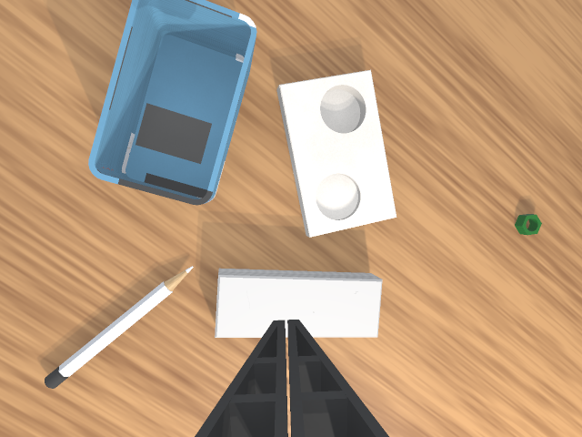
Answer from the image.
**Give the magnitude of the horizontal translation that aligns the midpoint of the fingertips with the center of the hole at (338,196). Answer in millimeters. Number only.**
63

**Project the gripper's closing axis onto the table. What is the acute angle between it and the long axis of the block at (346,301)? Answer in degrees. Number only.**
5

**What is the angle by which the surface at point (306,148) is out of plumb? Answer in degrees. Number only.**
90

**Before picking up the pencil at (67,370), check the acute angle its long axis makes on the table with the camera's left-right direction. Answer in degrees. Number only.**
39

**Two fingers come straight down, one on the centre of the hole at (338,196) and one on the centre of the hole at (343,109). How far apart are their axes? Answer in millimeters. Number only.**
50

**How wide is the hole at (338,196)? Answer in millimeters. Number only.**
27

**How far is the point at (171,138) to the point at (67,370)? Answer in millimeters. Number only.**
135

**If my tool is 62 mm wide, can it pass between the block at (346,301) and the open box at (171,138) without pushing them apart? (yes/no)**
no

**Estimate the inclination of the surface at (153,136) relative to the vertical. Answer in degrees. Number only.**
90

